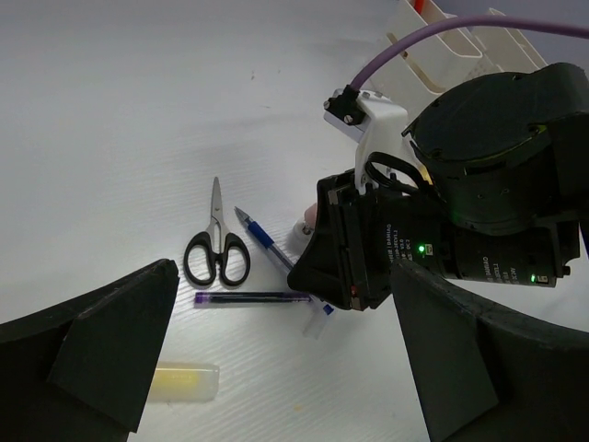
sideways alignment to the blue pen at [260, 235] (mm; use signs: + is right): -28
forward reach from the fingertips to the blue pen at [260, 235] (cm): 12.8
